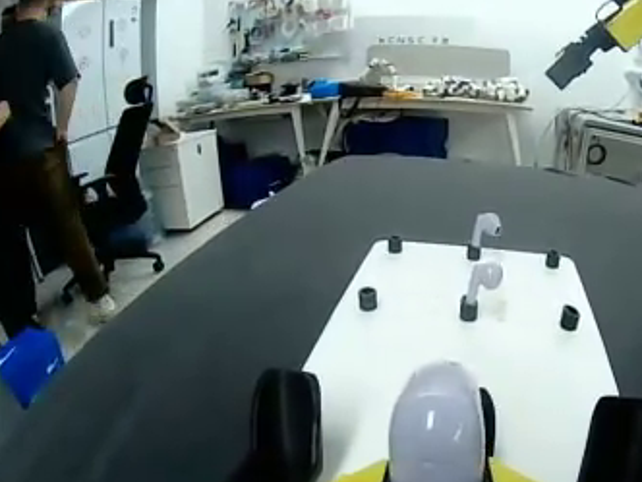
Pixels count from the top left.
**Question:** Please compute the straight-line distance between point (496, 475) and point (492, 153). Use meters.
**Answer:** Approx. 3.03 metres

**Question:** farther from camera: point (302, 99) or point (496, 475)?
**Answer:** Point (302, 99)

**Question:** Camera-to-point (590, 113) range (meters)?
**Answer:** Approx. 2.02 metres

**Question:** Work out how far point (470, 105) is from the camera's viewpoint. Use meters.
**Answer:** Approx. 2.31 metres

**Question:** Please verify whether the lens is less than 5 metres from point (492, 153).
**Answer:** Yes

